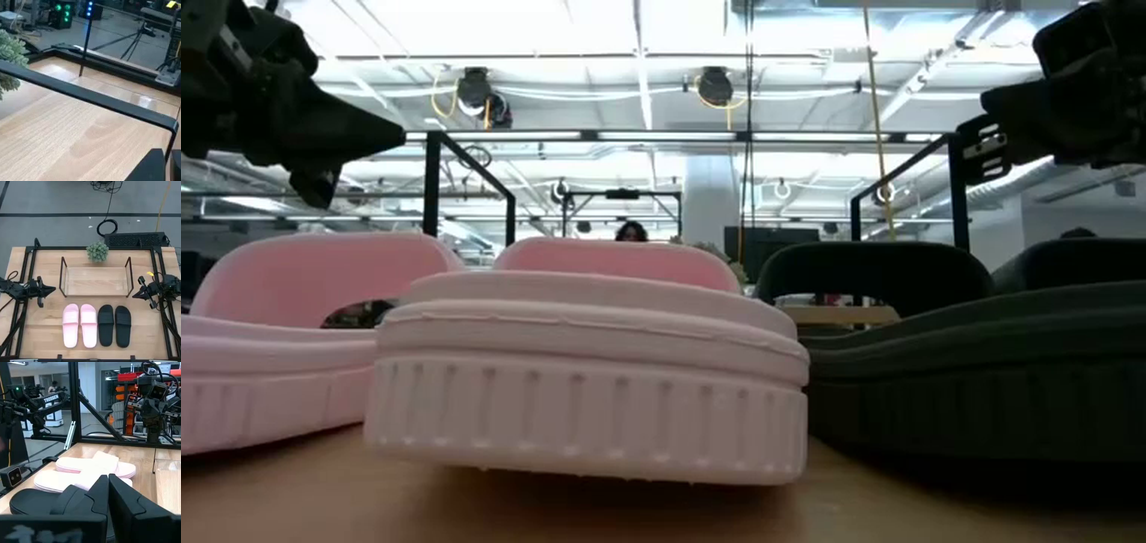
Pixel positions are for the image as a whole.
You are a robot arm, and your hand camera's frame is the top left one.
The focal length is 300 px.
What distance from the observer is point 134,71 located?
80.9 cm

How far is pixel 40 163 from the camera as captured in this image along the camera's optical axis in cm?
31.1

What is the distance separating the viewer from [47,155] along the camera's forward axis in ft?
1.07

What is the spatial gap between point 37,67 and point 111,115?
1.082 ft

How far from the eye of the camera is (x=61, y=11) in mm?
5324

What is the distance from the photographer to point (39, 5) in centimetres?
515.7

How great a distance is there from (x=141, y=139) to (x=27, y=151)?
145mm

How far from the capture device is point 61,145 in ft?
1.14

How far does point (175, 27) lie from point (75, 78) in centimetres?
25.9

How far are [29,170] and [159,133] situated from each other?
0.19 meters

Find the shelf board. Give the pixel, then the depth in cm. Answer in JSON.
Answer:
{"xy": [29, 156], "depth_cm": 31.9}

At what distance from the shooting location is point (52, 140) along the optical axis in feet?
1.17

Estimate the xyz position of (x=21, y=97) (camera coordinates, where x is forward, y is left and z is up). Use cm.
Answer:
(54.8, 11.7, -1.4)

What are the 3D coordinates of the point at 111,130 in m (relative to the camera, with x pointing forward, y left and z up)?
(0.399, -0.029, -0.053)

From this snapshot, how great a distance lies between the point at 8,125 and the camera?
374 mm
